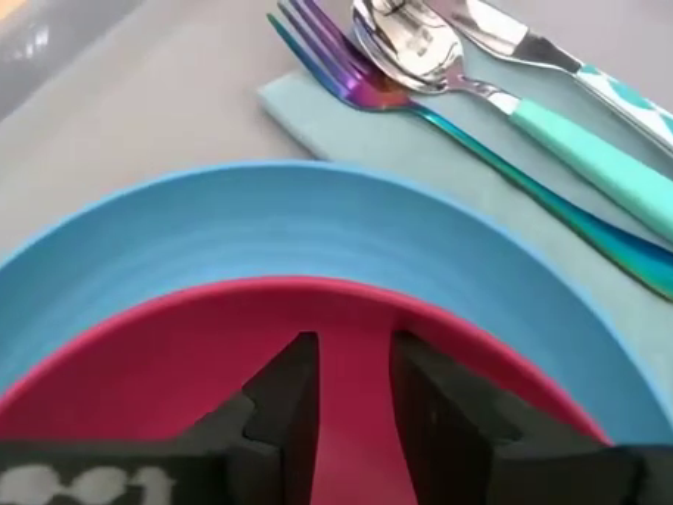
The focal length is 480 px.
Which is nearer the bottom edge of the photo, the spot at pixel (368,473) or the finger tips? The spot at pixel (368,473) is closer to the bottom edge than the finger tips.
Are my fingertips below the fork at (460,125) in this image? Yes.
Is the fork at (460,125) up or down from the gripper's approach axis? The gripper should go up.
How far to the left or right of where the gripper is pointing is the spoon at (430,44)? My estimate is 4.1 centimeters to the right.
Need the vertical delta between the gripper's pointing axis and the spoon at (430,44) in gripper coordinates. You need 7.8 centimeters up.
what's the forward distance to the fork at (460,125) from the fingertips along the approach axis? 12.0 centimeters in the pointing direction.
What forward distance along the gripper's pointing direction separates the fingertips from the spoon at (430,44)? Roughly 14.0 centimeters ahead of the tips.
